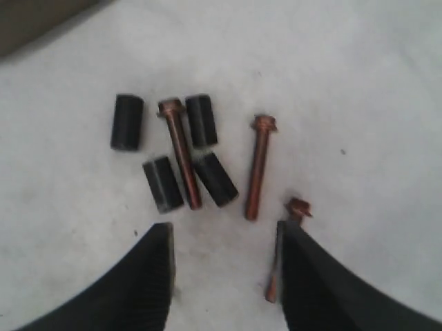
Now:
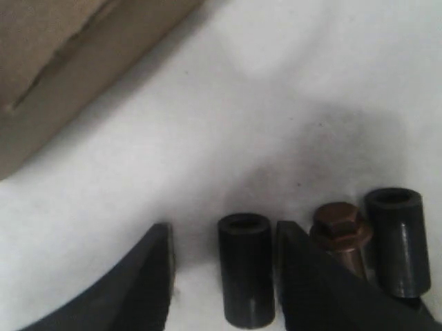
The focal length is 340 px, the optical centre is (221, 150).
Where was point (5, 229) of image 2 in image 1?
out of view
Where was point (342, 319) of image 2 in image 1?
on the gripper
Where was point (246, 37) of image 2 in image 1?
[153, 33]
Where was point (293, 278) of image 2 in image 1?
on the gripper
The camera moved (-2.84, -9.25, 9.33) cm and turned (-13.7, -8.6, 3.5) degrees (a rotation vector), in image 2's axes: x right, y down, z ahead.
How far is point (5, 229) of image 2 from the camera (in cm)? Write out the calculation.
In image 1: out of view, so can't triangulate
Depth by eye ~ 12.1 cm
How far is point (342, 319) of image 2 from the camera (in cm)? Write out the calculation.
In image 1: it moves with the camera, so can't triangulate
Depth by eye ~ 6.4 cm
